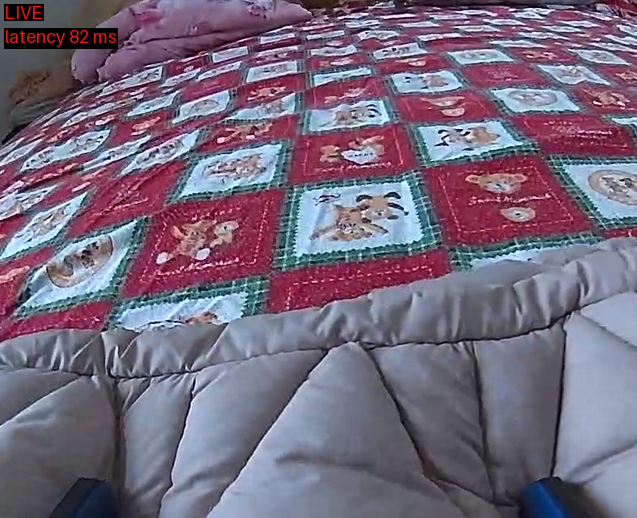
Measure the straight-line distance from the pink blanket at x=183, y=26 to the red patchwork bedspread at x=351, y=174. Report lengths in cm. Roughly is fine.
98
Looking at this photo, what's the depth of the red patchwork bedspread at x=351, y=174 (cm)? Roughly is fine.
36
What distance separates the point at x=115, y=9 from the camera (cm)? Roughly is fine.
148
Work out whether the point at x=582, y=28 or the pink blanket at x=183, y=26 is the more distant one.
pink blanket at x=183, y=26
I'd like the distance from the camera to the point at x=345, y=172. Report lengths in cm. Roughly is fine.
36
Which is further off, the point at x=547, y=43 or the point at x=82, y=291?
point at x=547, y=43
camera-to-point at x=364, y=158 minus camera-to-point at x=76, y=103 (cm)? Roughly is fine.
-63
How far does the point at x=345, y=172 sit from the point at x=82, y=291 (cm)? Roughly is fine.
20
